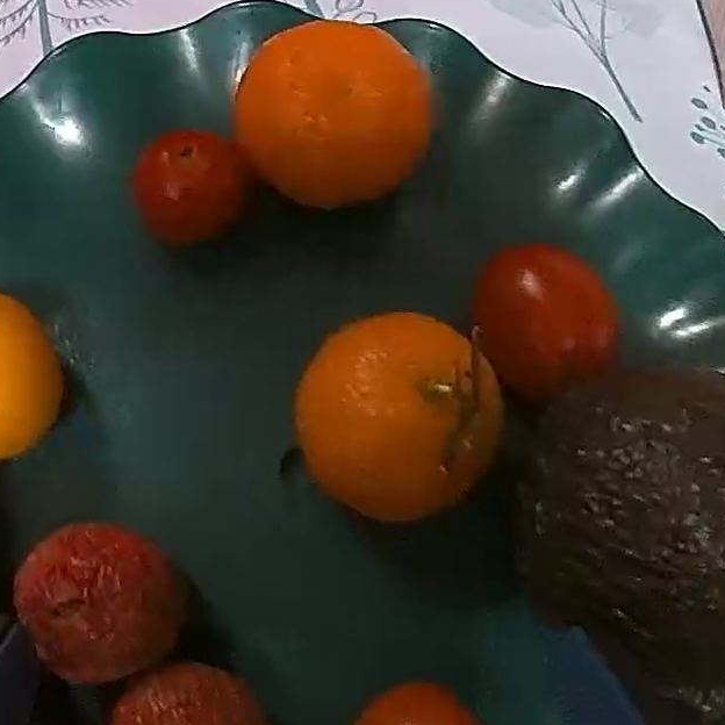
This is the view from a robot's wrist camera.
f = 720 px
Query: If the camera panned right, would the red cherry tomato located at (x=191, y=174)'s distance from the centre of the view grow?
Result: yes
Query: If the red cherry tomato located at (x=191, y=174) tows the avocado behind it, which way is the pair heading in the image, left or right?
Result: left
